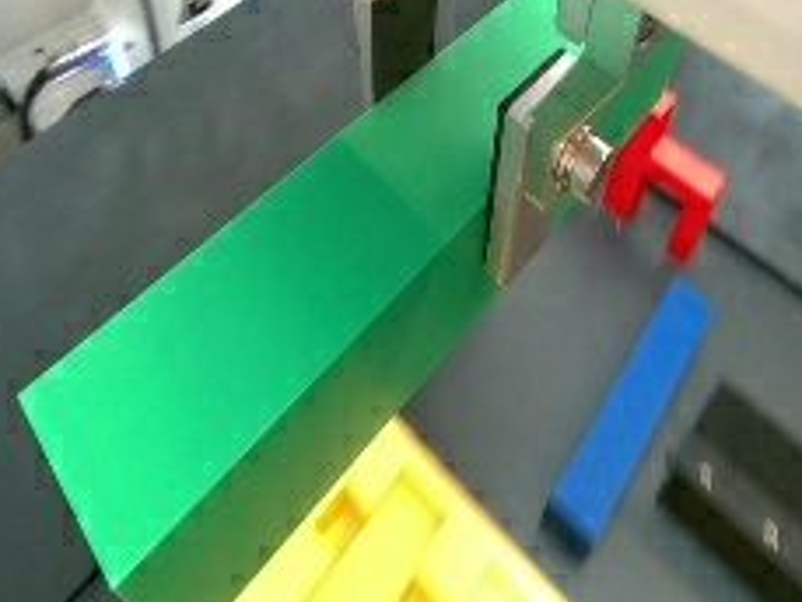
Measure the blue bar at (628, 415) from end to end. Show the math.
True size ≈ 19.7 cm
Endpoints: (568, 530), (694, 292)
Apparent size = sqrt((694 - 568)^2 + (530 - 292)^2) = 269 px
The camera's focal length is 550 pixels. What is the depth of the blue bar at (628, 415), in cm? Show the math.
Distance = focal length * true size / apparent size = 550 * 19.7 / 269 = 40.3 cm
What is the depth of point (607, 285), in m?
0.511
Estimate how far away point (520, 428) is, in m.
0.442
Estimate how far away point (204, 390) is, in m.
0.114
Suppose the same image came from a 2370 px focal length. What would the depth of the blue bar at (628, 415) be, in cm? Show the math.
Distance = focal length * true size / apparent size = 2370 * 19.7 / 269 = 173.6 cm
